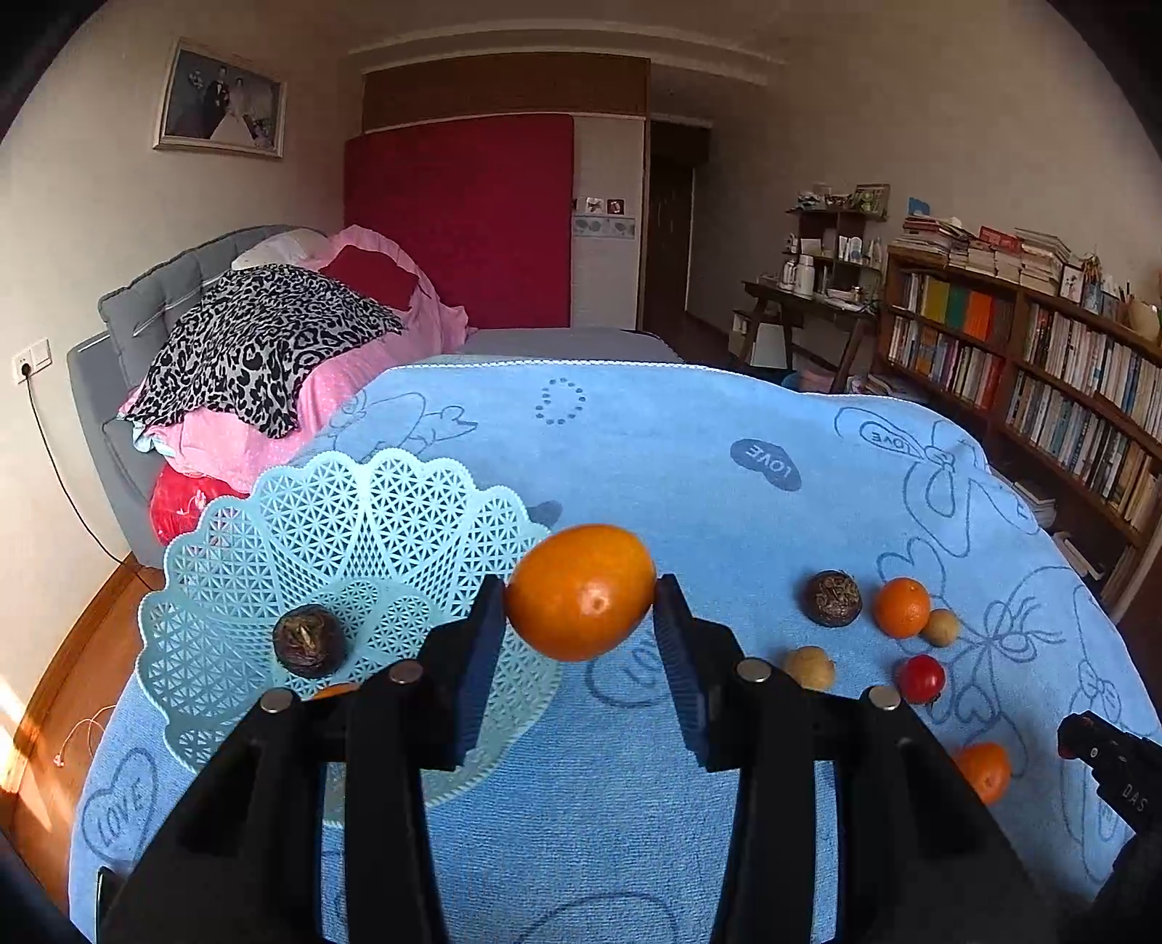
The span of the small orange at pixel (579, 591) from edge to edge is 4.2 centimeters.
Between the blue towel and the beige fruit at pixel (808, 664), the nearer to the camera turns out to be the blue towel.
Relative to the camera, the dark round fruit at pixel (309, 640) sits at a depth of 17.3 centimeters.
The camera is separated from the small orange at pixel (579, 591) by 11.2 centimeters.
